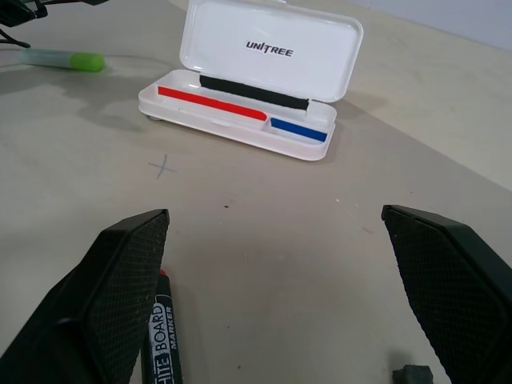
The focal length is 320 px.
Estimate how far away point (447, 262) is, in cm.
6.9
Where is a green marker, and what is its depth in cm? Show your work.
Location: (62, 59)
Edge pixels: (20, 57), (105, 63)
Apparent size = √((105 - 20)² + (63 - 57)²) = 85 px
Physical size ≈ 10.9 cm
Depth = focal length × physical size / apparent size = 320 × 10.9 / 85 = 41.0 cm
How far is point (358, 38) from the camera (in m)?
0.321
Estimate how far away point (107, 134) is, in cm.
31.8
